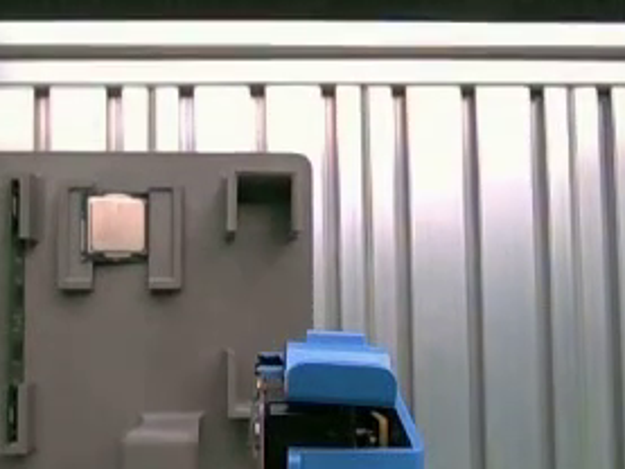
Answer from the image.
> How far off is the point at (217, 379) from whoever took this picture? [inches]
18.6 inches.
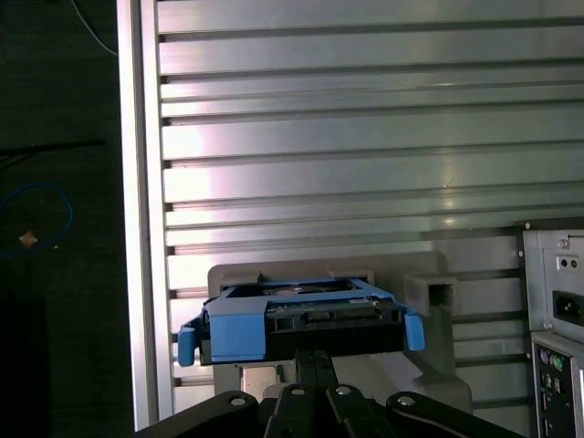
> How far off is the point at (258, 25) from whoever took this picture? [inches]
13.2 inches.
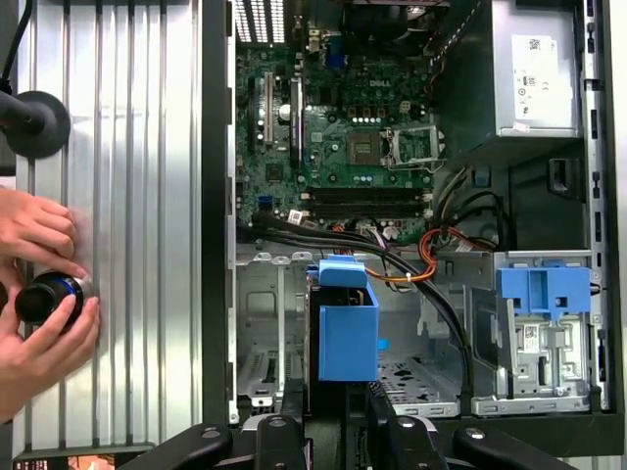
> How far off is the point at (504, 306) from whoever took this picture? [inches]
12.3 inches.
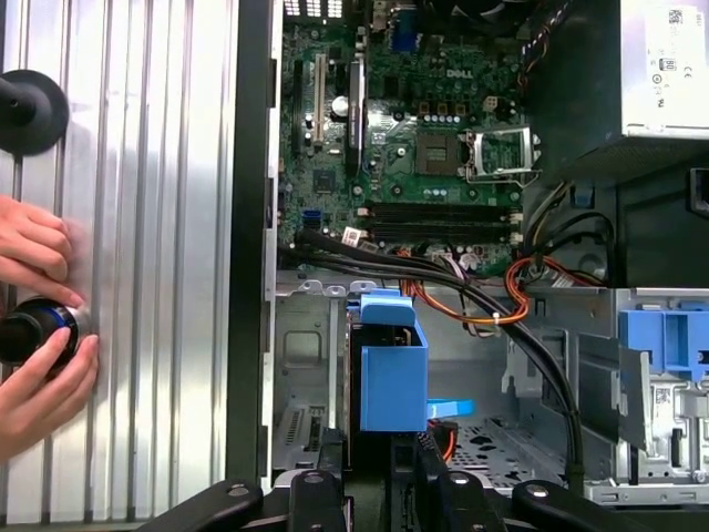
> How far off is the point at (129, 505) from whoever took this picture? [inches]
16.6 inches.
